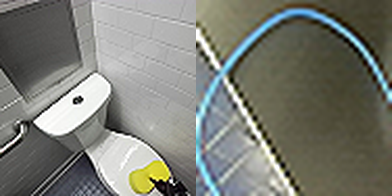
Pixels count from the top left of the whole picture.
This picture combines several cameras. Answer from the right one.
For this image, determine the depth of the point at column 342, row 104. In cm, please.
28.3
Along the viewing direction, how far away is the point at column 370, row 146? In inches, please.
11.5
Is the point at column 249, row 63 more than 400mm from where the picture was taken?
No.
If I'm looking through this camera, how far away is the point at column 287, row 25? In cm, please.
26.8
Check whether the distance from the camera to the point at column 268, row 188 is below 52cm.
No.
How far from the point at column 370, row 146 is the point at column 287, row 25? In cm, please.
10.1
